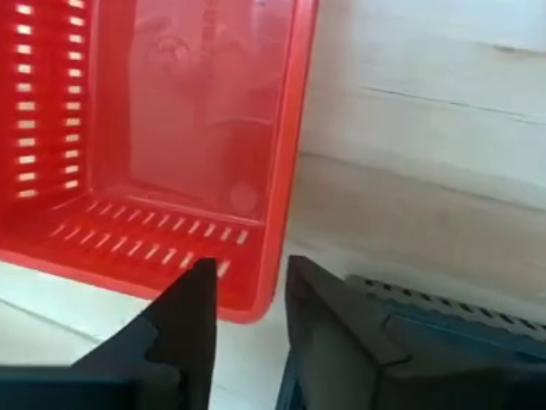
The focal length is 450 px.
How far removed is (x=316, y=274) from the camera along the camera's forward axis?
9.4 cm

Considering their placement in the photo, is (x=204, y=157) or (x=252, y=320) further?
(x=204, y=157)

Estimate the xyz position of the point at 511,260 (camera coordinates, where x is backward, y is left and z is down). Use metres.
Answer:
(-0.194, -0.093, 0.022)

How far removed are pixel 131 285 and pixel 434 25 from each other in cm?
15.2

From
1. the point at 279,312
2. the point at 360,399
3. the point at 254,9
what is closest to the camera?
the point at 360,399

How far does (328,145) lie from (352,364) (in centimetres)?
13.9

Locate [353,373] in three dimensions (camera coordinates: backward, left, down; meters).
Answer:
(-0.070, -0.012, 0.025)

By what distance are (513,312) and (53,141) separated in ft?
0.679

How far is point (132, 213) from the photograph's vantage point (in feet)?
0.656

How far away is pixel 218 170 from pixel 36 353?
0.170 m

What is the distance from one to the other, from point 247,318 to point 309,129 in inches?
3.55

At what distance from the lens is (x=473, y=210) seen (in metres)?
0.193

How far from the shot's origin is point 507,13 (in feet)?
0.585

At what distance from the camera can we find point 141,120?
0.206 m

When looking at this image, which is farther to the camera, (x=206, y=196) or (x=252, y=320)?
(x=206, y=196)

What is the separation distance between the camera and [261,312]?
0.150 metres

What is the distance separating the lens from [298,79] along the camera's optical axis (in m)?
0.130

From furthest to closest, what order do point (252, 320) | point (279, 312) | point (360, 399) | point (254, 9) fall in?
point (279, 312) > point (254, 9) > point (252, 320) > point (360, 399)

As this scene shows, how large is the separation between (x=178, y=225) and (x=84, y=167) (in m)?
0.060

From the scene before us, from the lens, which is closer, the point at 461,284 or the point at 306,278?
the point at 306,278

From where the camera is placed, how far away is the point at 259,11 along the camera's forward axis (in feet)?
0.612

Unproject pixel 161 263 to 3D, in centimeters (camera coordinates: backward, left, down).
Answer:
(-16.6, 4.2, 2.2)

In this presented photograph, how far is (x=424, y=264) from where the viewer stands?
0.201 metres
